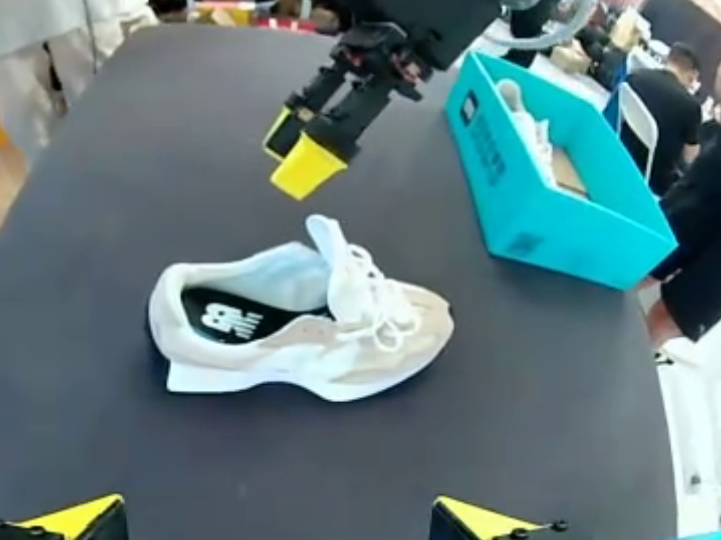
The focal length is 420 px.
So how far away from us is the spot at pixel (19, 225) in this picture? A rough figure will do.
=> 0.40 meters
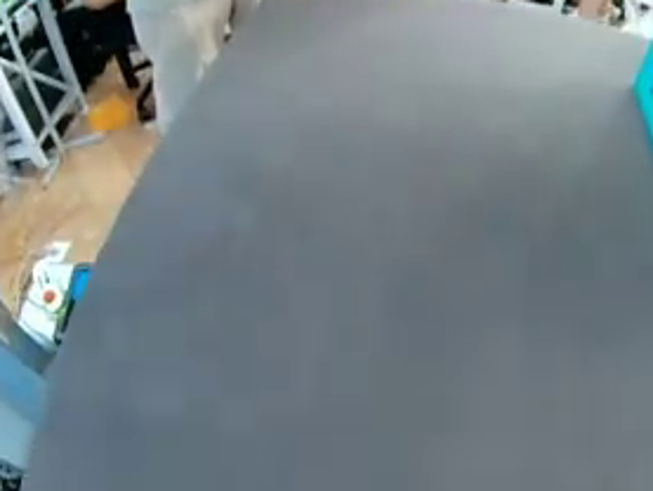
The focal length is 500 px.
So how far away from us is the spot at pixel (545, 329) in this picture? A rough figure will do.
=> 0.41 meters
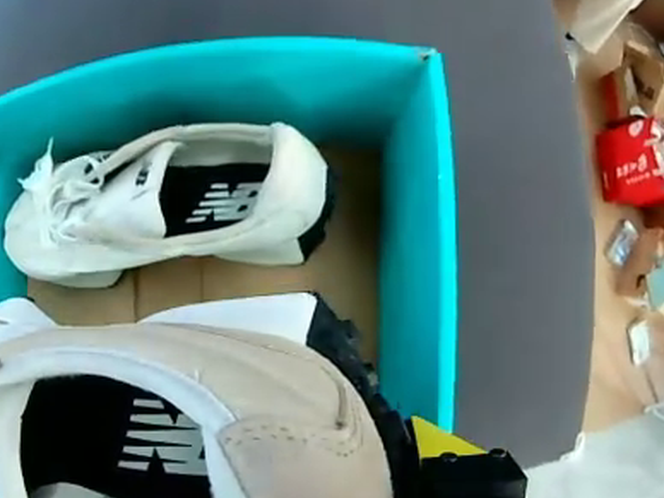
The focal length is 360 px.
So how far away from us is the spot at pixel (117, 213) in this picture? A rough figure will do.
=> 0.19 meters
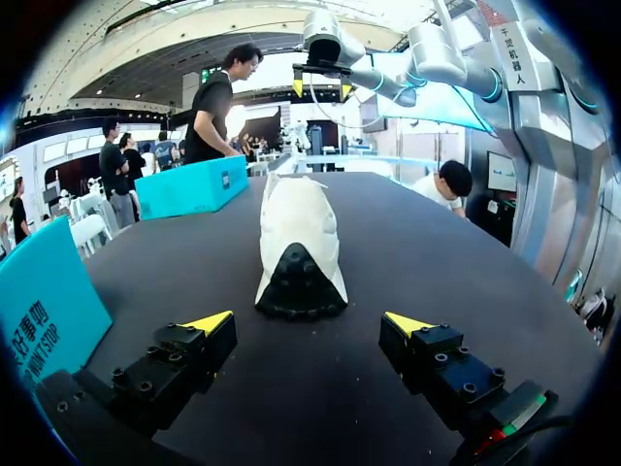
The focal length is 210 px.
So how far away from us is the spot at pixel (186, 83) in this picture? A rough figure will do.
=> 4.67 meters
